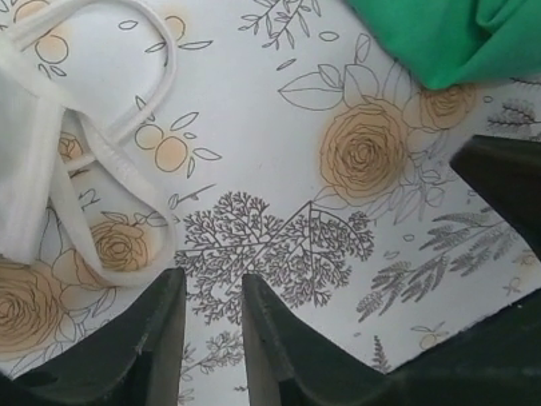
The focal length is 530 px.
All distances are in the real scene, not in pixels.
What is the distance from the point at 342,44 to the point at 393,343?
0.137m

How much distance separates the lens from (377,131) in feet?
0.697

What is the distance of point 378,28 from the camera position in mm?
196

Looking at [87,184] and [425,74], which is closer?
[87,184]

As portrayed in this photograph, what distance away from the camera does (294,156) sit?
20.2 centimetres

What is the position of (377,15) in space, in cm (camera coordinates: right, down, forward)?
(3.8, -6.7, 19.3)

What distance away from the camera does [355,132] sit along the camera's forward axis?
209 mm

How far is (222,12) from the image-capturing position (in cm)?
17.7

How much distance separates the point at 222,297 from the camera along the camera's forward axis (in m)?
0.208

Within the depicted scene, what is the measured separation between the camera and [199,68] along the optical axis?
17.9 centimetres

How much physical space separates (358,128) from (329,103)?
0.017 m

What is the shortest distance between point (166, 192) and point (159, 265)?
0.028 meters

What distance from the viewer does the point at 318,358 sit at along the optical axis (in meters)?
0.085

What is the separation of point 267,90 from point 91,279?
9.4 cm

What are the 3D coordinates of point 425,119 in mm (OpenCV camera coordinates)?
(62, -33, 219)

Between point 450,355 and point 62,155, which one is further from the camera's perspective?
point 450,355

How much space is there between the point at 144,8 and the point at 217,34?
2.6 centimetres

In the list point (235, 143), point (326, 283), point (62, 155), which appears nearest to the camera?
point (62, 155)

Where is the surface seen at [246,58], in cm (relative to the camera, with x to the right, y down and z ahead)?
(-0.9, -5.0, 18.4)

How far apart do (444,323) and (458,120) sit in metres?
0.097

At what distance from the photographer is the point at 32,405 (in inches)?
1.35

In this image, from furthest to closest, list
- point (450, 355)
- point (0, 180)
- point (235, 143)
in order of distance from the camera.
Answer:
1. point (450, 355)
2. point (235, 143)
3. point (0, 180)

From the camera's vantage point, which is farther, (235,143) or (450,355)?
(450,355)
